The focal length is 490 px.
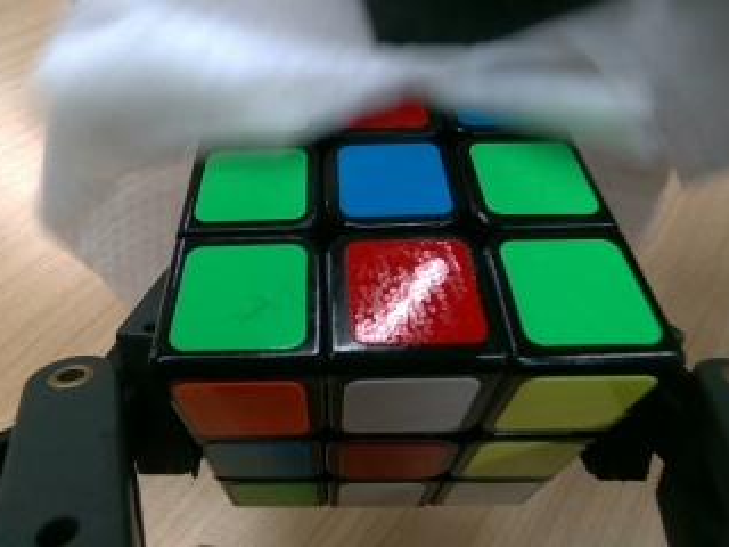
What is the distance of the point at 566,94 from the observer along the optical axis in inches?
3.49

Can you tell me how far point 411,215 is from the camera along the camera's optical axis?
7.2cm

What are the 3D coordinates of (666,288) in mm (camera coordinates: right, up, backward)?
(120, -6, -208)

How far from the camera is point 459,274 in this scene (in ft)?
0.220

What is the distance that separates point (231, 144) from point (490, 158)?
0.043 metres

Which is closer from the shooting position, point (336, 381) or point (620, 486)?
point (336, 381)

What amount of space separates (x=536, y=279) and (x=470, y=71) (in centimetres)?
4.1

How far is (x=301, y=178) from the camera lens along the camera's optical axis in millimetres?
76

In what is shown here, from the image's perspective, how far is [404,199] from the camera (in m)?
0.074

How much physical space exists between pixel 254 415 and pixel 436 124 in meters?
0.056

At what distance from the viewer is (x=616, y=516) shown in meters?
0.153

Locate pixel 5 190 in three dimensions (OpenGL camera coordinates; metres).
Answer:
(-0.174, 0.040, -0.222)

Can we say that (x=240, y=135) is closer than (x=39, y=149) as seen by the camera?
Yes

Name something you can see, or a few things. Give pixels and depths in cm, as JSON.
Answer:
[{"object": "scrambled colour cube", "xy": [390, 308], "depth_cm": 6.3}]

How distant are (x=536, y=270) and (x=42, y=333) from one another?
182 millimetres

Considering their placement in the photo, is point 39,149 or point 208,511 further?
point 39,149

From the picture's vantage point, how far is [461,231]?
0.073 m

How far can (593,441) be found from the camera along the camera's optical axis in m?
0.078
